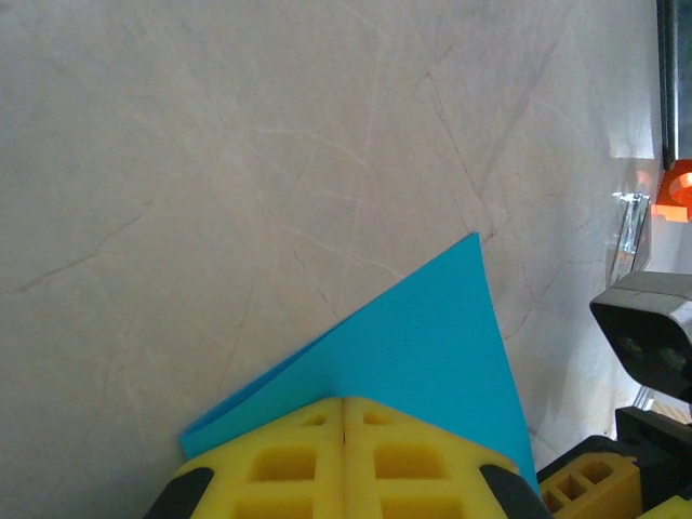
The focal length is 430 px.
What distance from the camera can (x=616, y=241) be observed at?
0.260 m

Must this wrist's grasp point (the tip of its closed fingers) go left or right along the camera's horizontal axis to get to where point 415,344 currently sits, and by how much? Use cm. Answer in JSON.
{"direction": "right", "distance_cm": 1.9}

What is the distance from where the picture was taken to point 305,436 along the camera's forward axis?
73mm

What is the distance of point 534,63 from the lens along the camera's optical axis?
0.433ft

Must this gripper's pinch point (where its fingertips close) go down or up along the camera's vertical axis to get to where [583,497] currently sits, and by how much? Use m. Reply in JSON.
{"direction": "down", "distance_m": 0.051}

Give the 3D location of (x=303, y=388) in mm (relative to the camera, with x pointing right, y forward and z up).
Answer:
(-7, 85, -26)

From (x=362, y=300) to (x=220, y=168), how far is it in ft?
0.144

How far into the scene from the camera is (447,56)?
0.099 meters

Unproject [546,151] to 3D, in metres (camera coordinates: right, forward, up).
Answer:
(0.075, 0.152, 0.039)

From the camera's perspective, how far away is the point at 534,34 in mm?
128

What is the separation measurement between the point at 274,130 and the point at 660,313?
14.5 cm

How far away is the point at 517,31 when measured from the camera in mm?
121

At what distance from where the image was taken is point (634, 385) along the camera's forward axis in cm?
44.3

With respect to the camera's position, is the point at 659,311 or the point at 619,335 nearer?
the point at 659,311

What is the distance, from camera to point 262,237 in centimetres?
7.2

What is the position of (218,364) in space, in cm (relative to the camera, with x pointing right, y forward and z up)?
(-2.0, 7.0, -1.7)

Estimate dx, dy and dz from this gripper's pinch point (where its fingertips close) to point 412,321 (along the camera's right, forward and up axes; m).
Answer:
(0.018, 0.016, 0.020)

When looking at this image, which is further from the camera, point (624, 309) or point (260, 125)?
point (624, 309)

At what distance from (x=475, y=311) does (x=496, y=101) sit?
2.46 inches

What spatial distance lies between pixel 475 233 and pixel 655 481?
0.395 ft

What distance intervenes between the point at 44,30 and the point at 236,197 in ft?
0.099

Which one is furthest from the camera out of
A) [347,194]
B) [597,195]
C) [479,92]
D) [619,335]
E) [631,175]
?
[631,175]

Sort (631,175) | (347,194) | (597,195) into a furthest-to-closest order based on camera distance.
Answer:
(631,175)
(597,195)
(347,194)

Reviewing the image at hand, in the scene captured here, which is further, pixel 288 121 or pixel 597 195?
pixel 597 195

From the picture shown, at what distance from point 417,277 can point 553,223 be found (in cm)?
9.4

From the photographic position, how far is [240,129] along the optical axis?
6.5 cm

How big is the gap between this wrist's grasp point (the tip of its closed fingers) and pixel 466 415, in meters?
0.065
